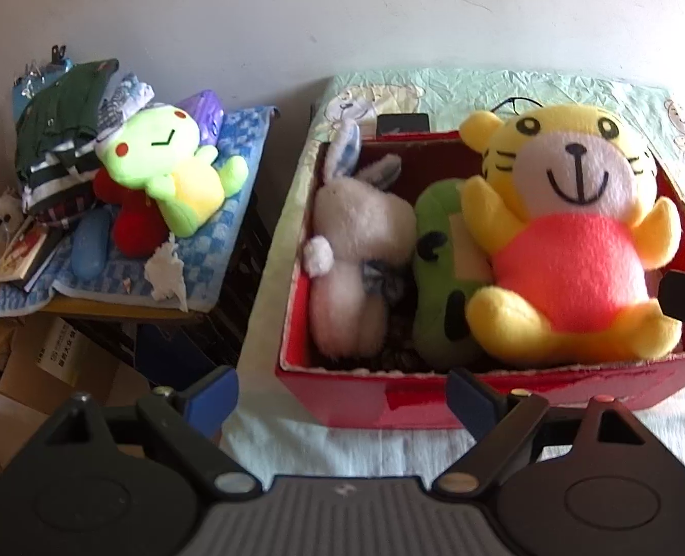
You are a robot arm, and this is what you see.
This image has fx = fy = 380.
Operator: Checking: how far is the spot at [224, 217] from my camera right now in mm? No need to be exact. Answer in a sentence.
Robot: That's 465 mm.
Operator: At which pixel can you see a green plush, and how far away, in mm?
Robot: [440, 266], 231 mm
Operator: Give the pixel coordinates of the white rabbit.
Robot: [357, 236]
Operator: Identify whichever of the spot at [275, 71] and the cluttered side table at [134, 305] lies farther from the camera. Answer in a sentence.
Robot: The more distant is the spot at [275, 71].
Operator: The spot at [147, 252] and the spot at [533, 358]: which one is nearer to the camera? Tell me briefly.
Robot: Closer: the spot at [533, 358]
